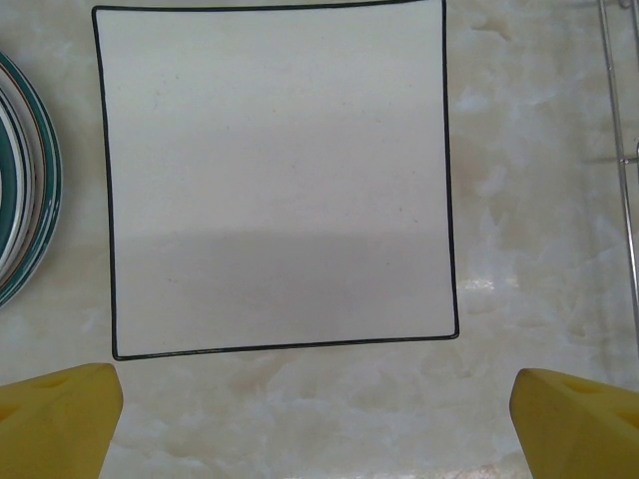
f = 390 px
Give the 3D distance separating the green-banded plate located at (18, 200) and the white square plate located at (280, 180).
Approximately 15.0 cm.
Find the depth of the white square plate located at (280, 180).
Approximately 26.2 cm.
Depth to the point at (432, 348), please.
Approximately 27.0 cm.
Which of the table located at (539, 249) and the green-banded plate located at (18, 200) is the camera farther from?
The table.
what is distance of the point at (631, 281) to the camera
Approximately 27.6 cm.
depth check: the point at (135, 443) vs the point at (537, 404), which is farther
The point at (135, 443).
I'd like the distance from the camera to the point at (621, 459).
Approximately 6.3 cm.
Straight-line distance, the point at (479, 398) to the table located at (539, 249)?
Approximately 11.2 cm.
